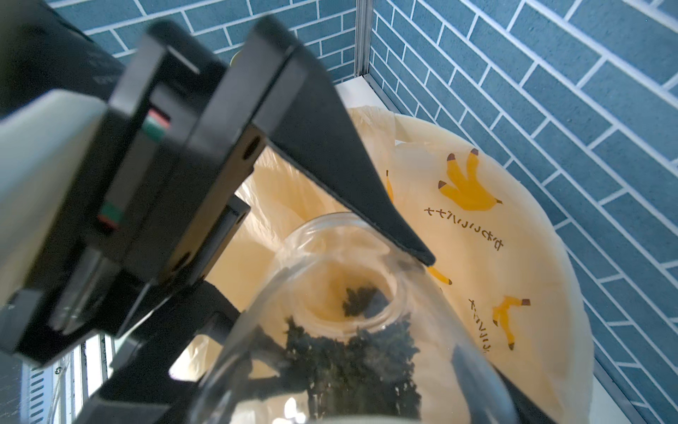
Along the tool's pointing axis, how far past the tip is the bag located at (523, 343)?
Roughly 5.8cm
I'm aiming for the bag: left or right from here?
Right
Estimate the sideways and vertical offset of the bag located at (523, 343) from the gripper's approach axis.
Right 13.3cm, down 6.7cm
